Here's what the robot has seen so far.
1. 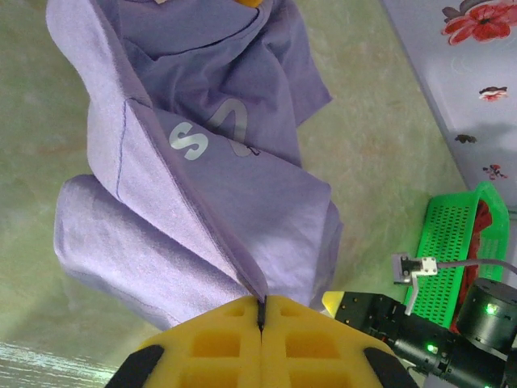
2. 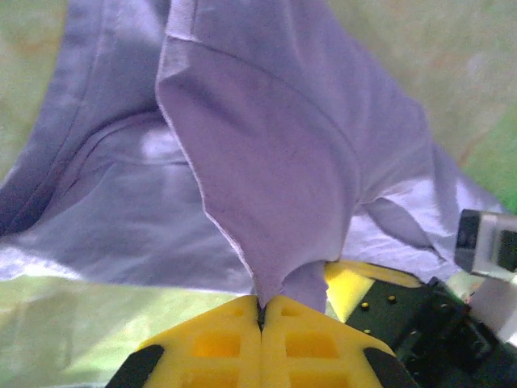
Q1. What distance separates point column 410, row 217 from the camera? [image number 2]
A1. 35.8 cm

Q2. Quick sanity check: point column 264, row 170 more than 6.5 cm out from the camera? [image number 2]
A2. yes

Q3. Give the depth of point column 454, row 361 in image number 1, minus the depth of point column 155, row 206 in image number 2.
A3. 15.3 cm

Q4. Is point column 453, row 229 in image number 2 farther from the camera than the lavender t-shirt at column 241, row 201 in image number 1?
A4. yes

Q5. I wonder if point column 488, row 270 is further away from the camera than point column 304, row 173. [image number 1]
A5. yes

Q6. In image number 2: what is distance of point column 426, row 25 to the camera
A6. 20.9 cm

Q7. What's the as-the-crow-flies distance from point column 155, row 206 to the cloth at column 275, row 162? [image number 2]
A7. 7.7 cm

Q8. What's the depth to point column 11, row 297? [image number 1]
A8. 23.0 cm

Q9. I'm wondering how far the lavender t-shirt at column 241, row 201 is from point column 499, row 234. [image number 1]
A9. 71.5 cm

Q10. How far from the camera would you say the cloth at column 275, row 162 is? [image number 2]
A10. 16.7 cm

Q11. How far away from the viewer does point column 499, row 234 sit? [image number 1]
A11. 73.4 cm

